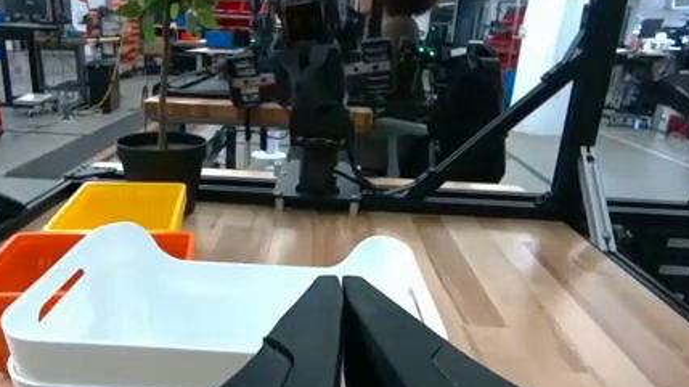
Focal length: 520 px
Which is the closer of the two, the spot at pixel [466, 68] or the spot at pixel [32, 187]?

spot at pixel [466, 68]

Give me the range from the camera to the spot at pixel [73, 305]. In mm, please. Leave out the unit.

273

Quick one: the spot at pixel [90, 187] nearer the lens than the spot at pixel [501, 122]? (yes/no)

Yes

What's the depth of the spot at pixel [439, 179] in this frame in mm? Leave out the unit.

787

